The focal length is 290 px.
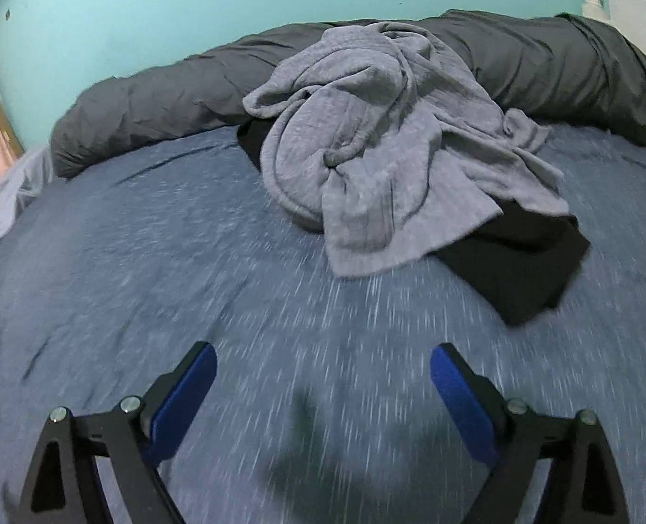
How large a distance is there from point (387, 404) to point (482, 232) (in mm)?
158

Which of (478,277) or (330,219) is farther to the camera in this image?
(330,219)

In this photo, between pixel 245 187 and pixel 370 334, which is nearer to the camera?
pixel 370 334

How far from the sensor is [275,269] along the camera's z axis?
0.250 metres

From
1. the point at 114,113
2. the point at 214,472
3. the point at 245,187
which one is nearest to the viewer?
the point at 214,472

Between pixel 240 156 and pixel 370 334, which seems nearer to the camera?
pixel 370 334

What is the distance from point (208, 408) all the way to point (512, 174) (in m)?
0.365

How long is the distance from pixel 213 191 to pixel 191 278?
0.525 ft

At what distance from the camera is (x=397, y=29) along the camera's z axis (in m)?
0.369

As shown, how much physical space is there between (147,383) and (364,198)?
245mm

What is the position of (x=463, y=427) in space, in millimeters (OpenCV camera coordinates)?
(48, 56, 76)

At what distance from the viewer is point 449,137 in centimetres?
29.9

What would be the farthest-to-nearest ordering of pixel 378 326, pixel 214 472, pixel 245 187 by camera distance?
pixel 245 187
pixel 378 326
pixel 214 472

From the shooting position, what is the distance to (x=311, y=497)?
121mm

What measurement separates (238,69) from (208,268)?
1.622 ft

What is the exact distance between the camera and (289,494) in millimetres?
123

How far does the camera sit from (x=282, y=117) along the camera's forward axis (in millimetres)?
305

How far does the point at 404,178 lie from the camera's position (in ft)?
0.872

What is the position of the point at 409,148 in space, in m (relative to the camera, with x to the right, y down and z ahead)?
(0.097, -0.127, 0.294)

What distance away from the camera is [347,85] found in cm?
28.2

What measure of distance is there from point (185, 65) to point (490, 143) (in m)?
0.727

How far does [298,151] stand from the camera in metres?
0.275

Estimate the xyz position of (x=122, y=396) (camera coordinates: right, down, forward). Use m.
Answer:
(-0.167, 0.111, 0.175)
